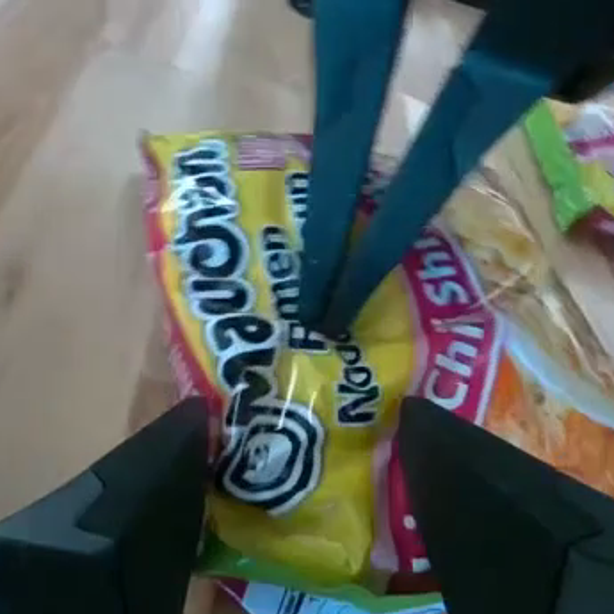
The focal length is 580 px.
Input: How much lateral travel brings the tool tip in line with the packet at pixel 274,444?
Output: It's 7 mm left.
